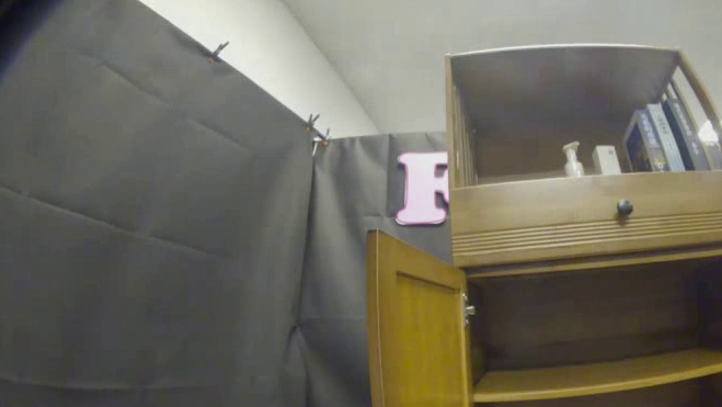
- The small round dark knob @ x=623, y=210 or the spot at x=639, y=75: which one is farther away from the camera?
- the spot at x=639, y=75
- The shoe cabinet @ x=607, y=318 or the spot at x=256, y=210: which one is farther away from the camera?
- the spot at x=256, y=210
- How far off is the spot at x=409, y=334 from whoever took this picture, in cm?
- ~34.9 centimetres
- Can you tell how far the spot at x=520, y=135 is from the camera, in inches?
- ~39.8 inches
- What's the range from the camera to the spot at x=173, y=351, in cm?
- ~73.0 centimetres
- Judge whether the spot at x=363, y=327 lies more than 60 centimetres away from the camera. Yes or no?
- yes
